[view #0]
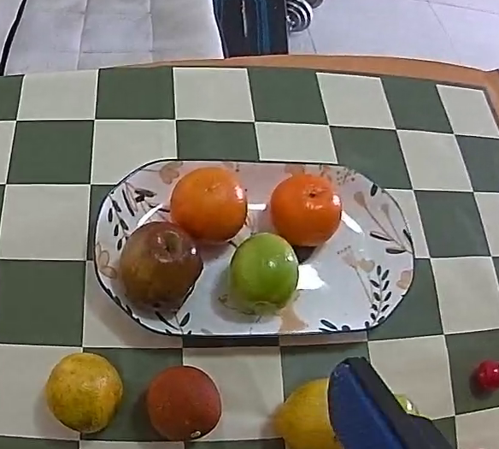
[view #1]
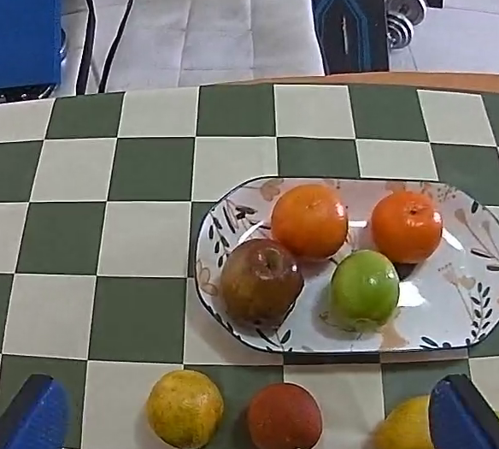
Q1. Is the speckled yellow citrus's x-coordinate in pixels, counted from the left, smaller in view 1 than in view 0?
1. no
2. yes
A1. 1. no

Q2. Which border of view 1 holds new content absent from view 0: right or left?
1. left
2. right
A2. 1. left

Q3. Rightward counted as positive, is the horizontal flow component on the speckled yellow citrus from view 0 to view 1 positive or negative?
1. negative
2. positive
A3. 2. positive

